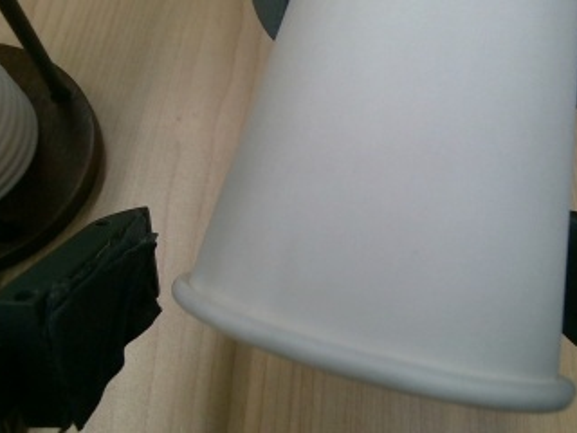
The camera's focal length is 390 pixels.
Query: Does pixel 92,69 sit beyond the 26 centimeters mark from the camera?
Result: No
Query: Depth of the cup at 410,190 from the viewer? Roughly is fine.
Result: 5 centimeters
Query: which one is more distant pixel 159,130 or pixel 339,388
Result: Pixel 159,130
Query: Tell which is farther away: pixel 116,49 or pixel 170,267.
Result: Pixel 116,49
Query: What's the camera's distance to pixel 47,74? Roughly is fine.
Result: 16 centimeters
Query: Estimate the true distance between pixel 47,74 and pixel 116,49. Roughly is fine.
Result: 5 centimeters
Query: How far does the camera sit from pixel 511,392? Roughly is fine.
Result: 5 centimeters
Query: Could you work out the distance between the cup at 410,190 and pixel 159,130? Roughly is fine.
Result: 16 centimeters
